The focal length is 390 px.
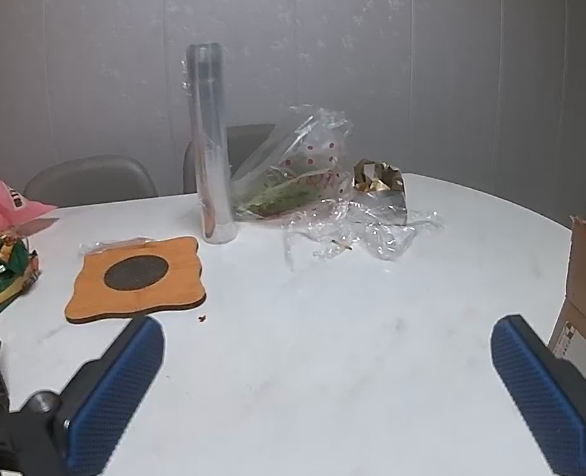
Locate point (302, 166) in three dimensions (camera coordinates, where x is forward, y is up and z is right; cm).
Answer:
(57.7, 10.7, 1.3)

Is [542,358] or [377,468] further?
[377,468]

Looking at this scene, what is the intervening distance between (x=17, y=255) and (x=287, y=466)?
442 millimetres

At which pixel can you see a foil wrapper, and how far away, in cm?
(378, 179), 63.8 cm

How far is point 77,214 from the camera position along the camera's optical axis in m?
0.72

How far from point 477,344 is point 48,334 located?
0.49 meters

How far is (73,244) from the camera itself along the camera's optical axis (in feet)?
1.99

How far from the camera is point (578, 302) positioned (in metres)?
0.21

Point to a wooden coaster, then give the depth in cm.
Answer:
[137,286], 47.8 cm

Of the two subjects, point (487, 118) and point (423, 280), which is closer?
point (423, 280)

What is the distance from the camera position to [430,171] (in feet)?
4.46

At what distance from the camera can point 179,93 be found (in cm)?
107.7

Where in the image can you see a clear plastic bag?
(299, 169)

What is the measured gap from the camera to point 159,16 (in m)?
0.96

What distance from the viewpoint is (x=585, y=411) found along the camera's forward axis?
5.9 cm

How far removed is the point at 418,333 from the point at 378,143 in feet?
3.25

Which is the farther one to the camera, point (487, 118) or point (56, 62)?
point (487, 118)

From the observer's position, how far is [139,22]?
3.137 feet

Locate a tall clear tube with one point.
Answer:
(210, 144)

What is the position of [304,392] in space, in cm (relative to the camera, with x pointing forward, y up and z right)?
(33.2, -14.0, 0.8)

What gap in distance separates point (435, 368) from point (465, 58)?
124.1 cm
